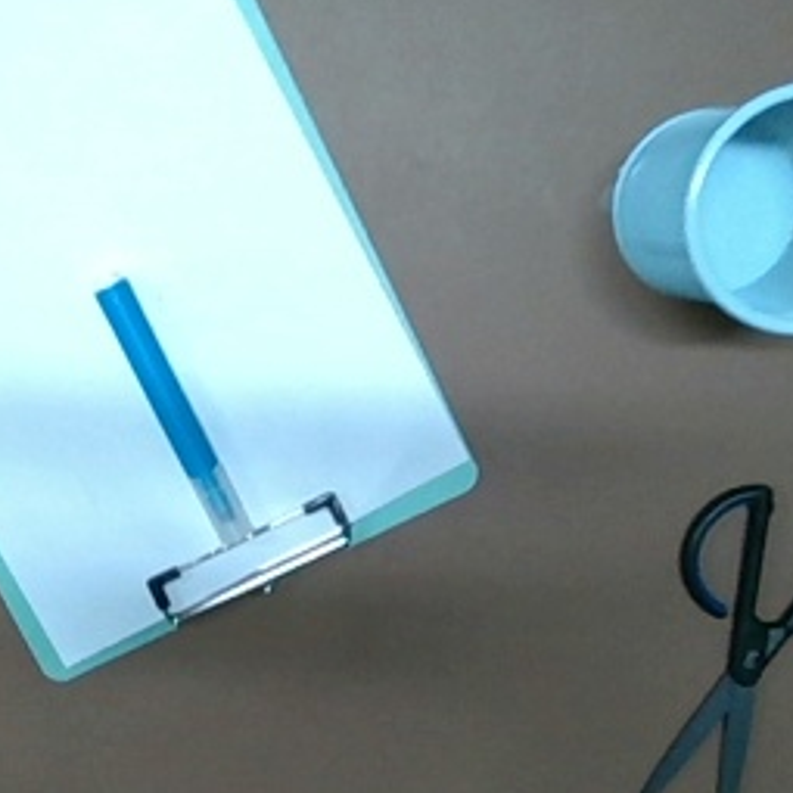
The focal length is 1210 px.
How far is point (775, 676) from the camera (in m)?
0.56
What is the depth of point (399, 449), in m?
0.54
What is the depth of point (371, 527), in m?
0.55
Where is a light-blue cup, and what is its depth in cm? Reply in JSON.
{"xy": [782, 209], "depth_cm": 51.3}
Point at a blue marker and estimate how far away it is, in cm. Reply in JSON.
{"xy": [178, 424], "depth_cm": 53.2}
